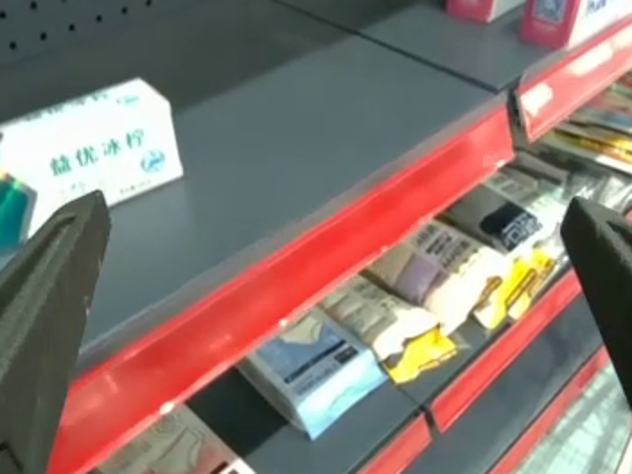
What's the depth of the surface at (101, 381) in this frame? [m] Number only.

0.266

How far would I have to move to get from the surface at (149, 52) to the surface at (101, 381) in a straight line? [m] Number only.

0.325

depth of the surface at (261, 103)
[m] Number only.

0.425

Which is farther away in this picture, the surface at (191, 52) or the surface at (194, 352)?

surface at (191, 52)

